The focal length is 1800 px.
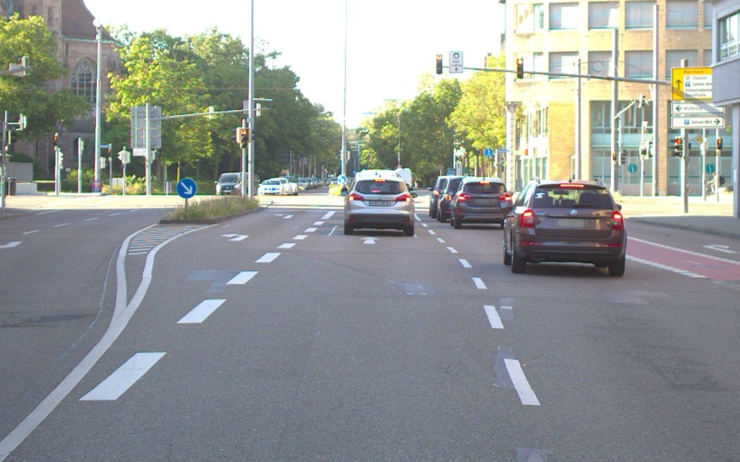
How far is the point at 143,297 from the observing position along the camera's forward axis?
2159cm

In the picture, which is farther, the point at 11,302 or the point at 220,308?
the point at 11,302

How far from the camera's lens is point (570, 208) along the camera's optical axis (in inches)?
1044

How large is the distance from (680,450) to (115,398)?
403 cm

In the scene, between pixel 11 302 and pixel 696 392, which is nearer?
pixel 696 392

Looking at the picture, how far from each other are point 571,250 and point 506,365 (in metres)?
11.8

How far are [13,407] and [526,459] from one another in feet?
12.8

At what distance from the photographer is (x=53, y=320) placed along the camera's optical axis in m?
18.6

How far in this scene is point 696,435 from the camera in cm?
1119

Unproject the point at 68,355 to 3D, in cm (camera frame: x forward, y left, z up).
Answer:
(1530, 255, -105)

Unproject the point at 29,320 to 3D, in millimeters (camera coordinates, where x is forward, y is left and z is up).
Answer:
(18592, 3513, -922)

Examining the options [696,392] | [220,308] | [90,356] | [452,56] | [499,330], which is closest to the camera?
[696,392]

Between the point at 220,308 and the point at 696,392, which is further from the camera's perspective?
the point at 220,308

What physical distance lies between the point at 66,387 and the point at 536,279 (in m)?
13.7

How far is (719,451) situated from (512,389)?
109 inches

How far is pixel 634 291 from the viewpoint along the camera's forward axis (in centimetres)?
2403

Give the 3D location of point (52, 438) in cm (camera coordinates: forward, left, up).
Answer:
(1063, 187, -121)

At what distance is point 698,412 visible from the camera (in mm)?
12433

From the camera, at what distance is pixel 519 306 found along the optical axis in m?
20.6

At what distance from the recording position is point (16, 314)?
19.6m

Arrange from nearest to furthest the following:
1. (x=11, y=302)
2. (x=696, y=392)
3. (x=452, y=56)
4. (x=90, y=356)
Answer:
1. (x=696, y=392)
2. (x=90, y=356)
3. (x=11, y=302)
4. (x=452, y=56)

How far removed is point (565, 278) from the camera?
86.4 ft

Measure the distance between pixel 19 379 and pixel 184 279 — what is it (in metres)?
11.3
